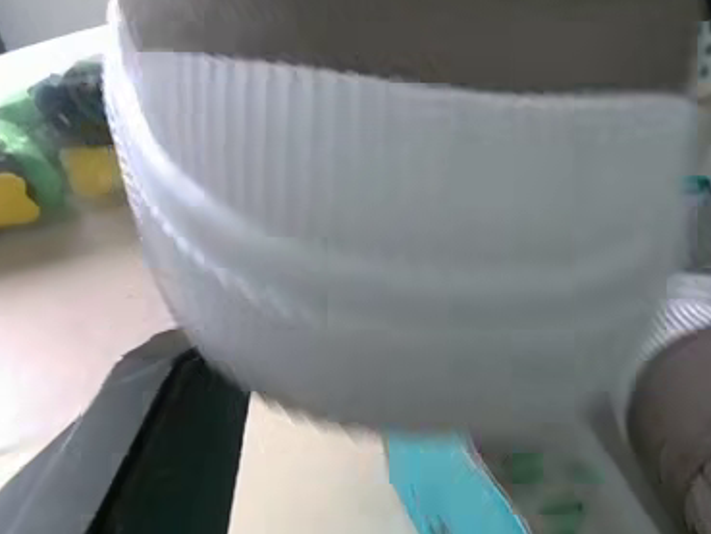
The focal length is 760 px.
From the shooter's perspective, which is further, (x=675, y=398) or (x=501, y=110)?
(x=675, y=398)

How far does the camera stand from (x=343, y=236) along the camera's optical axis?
6.9 centimetres

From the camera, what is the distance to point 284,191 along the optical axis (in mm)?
69

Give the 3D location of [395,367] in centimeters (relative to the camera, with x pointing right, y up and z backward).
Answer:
(0.4, -1.0, -7.2)

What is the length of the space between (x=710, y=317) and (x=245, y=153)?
0.625 ft

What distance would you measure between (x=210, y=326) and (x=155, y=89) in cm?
2.3

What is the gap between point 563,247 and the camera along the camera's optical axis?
70 mm

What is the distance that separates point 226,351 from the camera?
0.08 meters

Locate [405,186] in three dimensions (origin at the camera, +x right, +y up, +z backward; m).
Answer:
(0.005, 0.007, -0.067)

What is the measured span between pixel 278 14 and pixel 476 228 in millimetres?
26

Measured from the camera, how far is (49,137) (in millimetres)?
418

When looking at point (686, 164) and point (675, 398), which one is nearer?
point (686, 164)

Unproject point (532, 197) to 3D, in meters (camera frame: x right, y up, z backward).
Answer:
(0.016, 0.006, -0.068)

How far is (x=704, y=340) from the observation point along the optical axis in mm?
213

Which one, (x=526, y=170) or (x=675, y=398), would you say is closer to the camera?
(x=526, y=170)

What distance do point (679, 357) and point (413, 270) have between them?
0.17 meters

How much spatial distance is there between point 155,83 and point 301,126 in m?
0.01

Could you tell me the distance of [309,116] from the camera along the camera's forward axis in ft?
0.22

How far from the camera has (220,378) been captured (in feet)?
0.28

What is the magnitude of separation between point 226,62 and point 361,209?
1.8 centimetres

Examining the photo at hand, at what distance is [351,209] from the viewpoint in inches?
2.68
